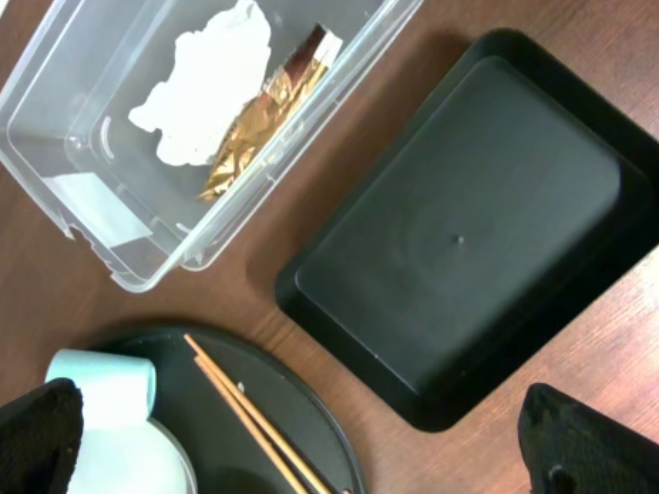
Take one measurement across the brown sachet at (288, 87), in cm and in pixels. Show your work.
Real span ≈ 15.7 cm
Opposite edges: (205, 183), (334, 35)
Span in the image = √((334 − 205)² + (183 − 35)²) = 196 px
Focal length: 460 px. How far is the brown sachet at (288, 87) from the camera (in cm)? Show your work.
Distance = focal length × real span / span in the image = 460 × 15.7 / 196 = 36.8 cm
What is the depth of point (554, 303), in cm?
37.0
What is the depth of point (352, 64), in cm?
35.1
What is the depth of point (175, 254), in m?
0.331
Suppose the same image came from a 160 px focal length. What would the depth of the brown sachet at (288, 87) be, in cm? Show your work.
Distance = focal length × real span / span in the image = 160 × 15.7 / 196 = 12.8 cm
